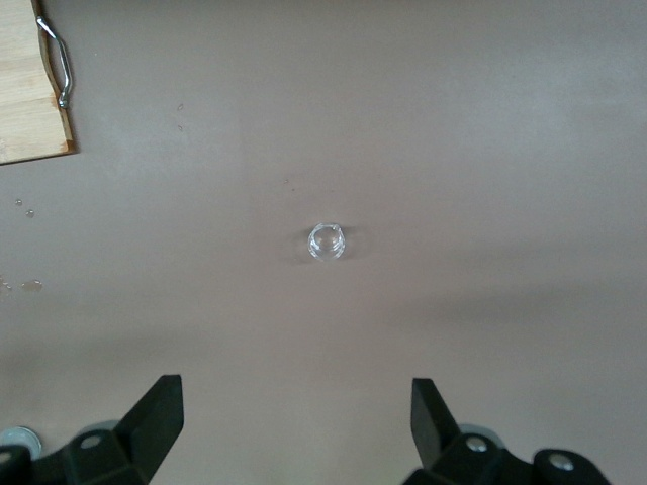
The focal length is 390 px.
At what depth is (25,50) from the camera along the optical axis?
1.703 feet

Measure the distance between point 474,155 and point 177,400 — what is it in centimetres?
51.8

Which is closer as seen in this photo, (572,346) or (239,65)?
(239,65)

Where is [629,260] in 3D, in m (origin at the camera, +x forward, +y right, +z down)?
(0.576, 0.451, 0.024)

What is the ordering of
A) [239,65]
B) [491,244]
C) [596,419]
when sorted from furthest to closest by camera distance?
[596,419] → [491,244] → [239,65]

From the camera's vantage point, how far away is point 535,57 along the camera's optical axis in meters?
0.53

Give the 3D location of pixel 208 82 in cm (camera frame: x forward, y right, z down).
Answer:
(54.0, -16.3, -22.5)

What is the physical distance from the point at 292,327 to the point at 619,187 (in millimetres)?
520

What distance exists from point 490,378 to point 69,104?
0.74 m

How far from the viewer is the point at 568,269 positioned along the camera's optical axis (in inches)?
22.81

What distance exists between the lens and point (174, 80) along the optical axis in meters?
0.54

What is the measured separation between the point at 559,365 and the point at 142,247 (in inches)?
26.21

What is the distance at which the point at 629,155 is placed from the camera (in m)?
0.55

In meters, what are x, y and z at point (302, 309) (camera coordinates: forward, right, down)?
(0.595, -0.036, 0.100)

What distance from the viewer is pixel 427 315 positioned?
0.59 meters

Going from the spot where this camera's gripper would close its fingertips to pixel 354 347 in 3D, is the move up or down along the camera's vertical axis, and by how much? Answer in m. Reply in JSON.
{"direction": "down", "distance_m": 0.099}

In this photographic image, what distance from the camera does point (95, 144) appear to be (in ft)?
1.82

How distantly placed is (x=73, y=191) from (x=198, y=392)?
360 millimetres

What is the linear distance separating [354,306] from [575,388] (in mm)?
376

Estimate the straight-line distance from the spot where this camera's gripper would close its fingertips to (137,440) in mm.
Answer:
66

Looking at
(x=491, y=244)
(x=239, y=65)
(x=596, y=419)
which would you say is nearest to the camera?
(x=239, y=65)

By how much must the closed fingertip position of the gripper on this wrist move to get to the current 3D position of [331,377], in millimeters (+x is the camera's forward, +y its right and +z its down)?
(450, 18, 150)

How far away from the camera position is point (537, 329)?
0.60 metres

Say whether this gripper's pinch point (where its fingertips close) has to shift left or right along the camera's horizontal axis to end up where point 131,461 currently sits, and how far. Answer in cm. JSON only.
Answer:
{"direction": "left", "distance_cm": 3.4}

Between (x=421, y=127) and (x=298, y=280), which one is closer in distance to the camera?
(x=421, y=127)

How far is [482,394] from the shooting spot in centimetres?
61.6
